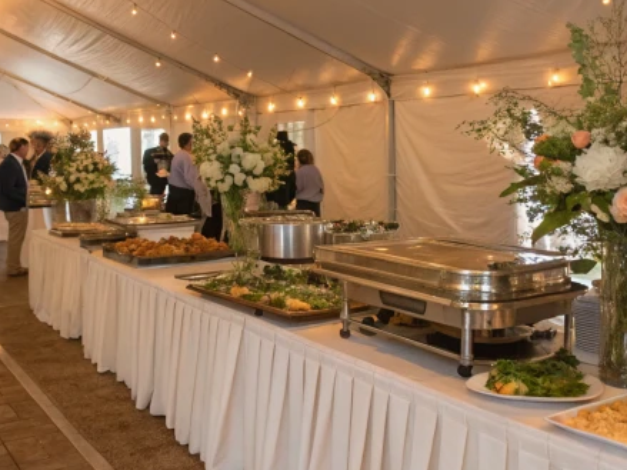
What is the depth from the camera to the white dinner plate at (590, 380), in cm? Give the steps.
Edges: (465, 386), (604, 389)
True size parallel to the image plane ≈ 33.7 cm
Size in the image = √((604 − 465)² + (389 − 386)²) = 139 px
Focal length ≈ 710 px
Distance from the camera = focal length × true size ÷ size in the image = 710 × 33.7 ÷ 139 = 172.1 cm
